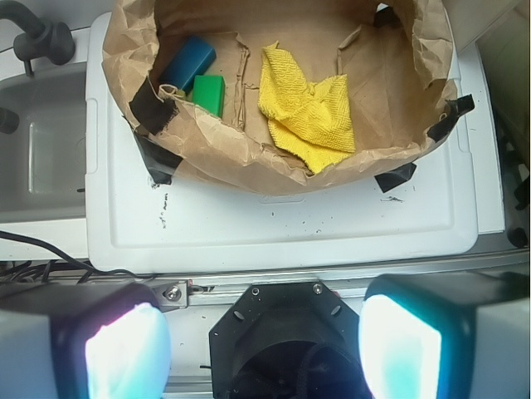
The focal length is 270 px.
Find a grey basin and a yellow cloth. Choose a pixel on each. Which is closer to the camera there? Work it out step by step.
Grey basin: pixel (41, 150), depth ≈ 33.5 cm
Yellow cloth: pixel (307, 112), depth ≈ 26.0 cm
Compare the depths: 26.0 < 33.5
Closer: yellow cloth
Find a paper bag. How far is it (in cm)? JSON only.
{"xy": [250, 170], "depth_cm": 16.5}
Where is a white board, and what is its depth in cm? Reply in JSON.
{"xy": [290, 225], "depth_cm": 27.7}
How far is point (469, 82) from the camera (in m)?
0.281
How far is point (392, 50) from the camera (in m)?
0.275
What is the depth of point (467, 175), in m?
0.273
